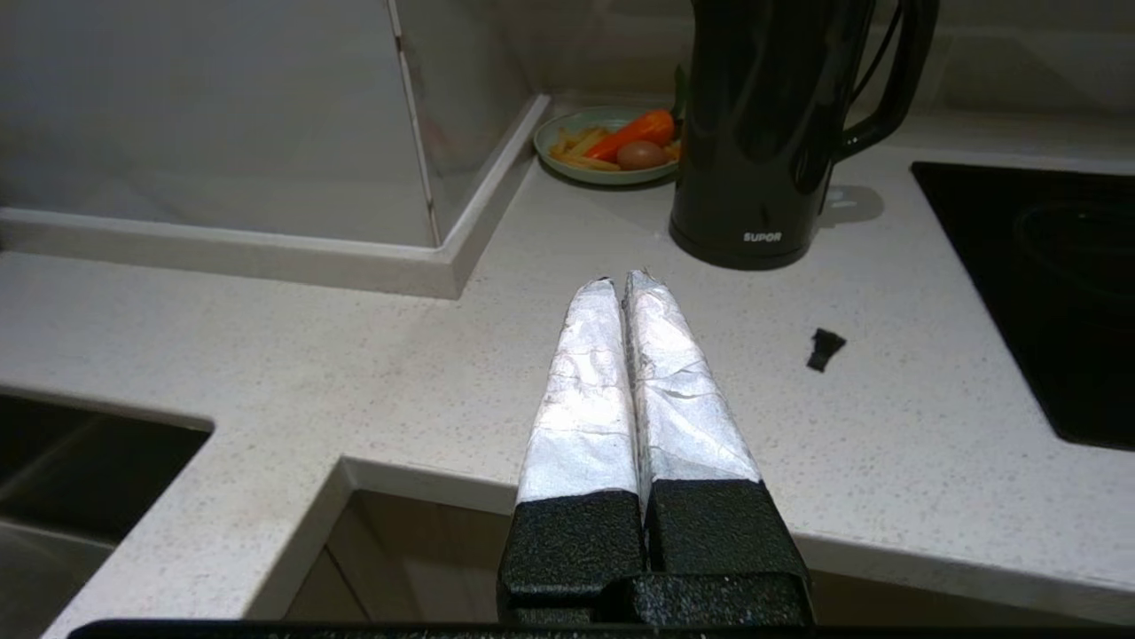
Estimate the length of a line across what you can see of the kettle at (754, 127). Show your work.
Real size ≈ 18.3 cm
Edge pixels: (681, 122), (884, 138)
Size in the image = √((884 - 681)² + (138 - 122)²) = 204 px
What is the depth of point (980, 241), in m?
0.564
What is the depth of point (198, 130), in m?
0.456
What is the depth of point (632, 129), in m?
0.686
